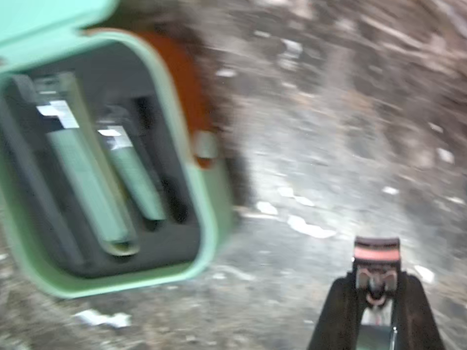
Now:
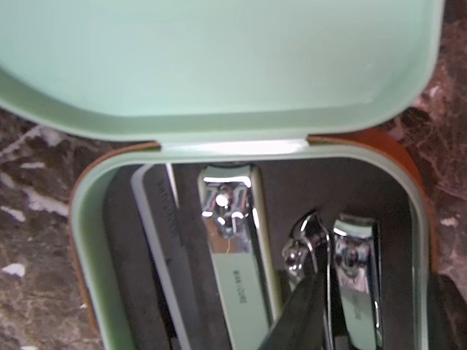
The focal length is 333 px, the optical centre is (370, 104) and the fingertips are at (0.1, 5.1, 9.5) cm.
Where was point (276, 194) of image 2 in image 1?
[87, 84]
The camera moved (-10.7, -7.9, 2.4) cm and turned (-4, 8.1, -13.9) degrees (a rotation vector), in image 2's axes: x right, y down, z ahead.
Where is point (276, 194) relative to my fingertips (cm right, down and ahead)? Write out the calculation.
Same point in image 1: (87, 84)
Lens distortion: small
Corrected for the turn = (87, 84) rotated by (4, -8.1, 13.9) degrees = (8, -29)
Shift in x = 8 − 276 = -268 px
Pixels from centre = 8 − 370 = -362 px
Depth = (focal length × move right − pixels from centre × move ahead) ÷ shift = (333 × (-10.7) − (-362) × 2.4) ÷ (-268) = (-3563.1 − (-868.8)) ÷ (-268) = -2694.3 ÷ (-268) = 10.1 cm
Right of the camera ≈ -2.8 cm
Down from the camera ≈ 2.5 cm
Offset = (right, down, depth) − fingertips = (-2.8, 2.5, 10.1) − (0.1, 5.1, 9.5) = (-2.9, -2.6, 0.6) cm
Between the fingers? no
